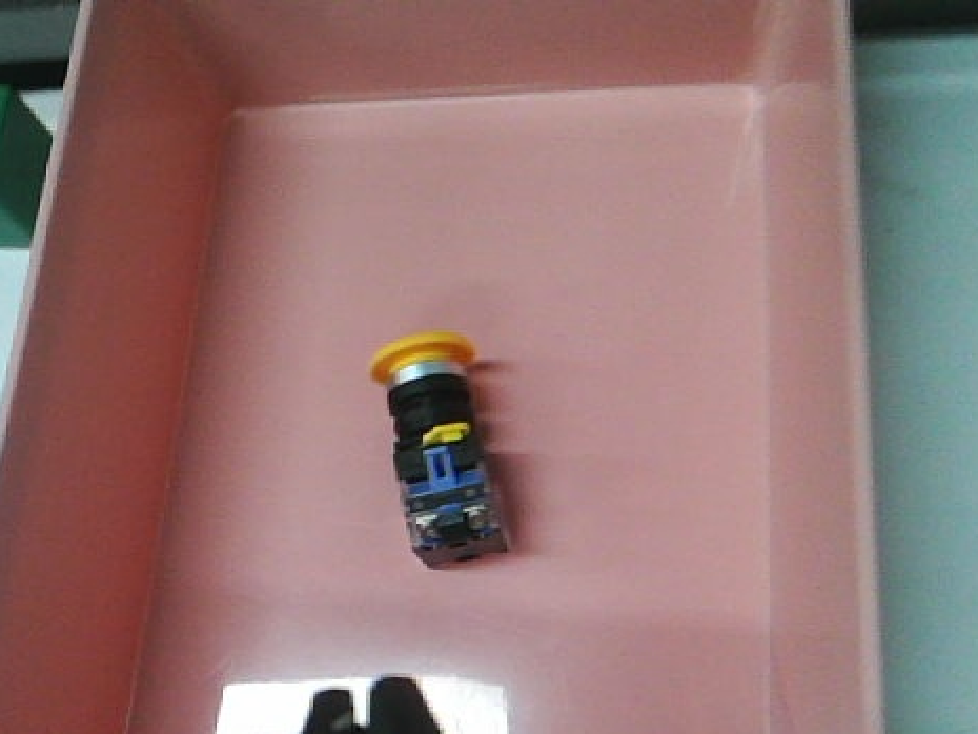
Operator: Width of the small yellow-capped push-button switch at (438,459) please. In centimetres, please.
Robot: Approximately 2.8 centimetres.
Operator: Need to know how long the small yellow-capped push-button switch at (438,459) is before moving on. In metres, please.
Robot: It measures roughly 0.074 metres.
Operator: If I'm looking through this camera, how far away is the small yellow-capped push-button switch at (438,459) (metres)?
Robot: That's 0.317 metres.
